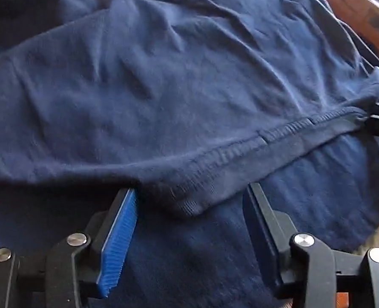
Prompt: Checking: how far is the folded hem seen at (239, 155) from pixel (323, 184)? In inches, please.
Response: 2.4in

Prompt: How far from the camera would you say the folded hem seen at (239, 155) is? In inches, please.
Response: 5.5in

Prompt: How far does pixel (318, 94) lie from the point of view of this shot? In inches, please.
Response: 7.9in

